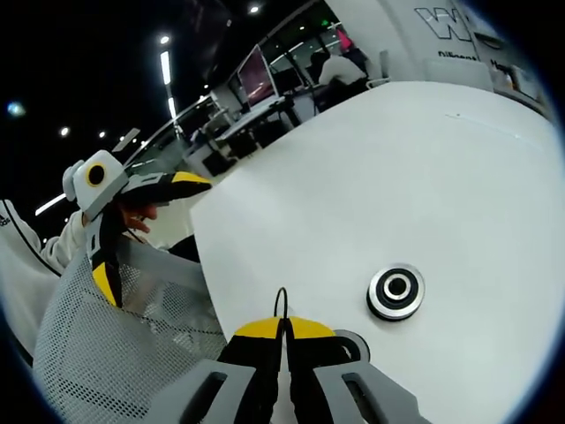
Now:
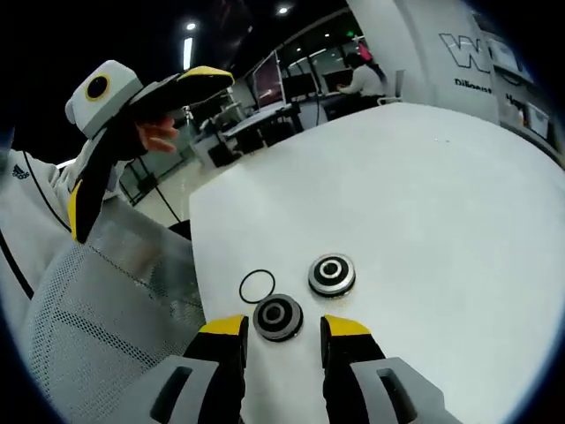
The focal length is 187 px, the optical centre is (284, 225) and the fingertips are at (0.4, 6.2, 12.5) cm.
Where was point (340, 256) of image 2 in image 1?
[403, 267]
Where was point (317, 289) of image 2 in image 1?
[382, 314]
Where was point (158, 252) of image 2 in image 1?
[161, 282]
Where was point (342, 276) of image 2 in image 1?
[412, 295]
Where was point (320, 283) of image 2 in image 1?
[385, 306]
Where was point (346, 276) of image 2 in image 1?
[417, 293]
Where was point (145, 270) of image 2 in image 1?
[149, 305]
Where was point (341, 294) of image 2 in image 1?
[409, 317]
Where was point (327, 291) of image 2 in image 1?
[396, 316]
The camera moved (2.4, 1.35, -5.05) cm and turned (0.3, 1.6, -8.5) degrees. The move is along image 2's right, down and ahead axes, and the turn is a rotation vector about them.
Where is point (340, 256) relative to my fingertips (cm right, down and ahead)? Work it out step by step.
In image 1: (403, 267)
Lens distortion: too large to triangulate
Estimated depth ≈ 16.2 cm
Right of the camera ≈ 5.0 cm
Down from the camera ≈ 2.8 cm
From the fingertips = (right, down, depth) − fingertips = (5.0, 2.8, 16.2) − (0.4, 6.2, 12.5) = (4.6, -3.4, 3.7) cm
Between the fingers? no
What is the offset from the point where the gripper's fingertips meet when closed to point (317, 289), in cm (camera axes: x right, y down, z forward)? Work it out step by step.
In image 1: (382, 314)
Lens distortion: too large to triangulate
Estimated depth ≈ 14.9 cm
Right of the camera ≈ 2.7 cm
Down from the camera ≈ 5.4 cm
From the fingertips = (right, down, depth) − fingertips = (2.7, 5.4, 14.9) − (0.4, 6.2, 12.5) = (2.3, -0.8, 2.4) cm
Between the fingers? no
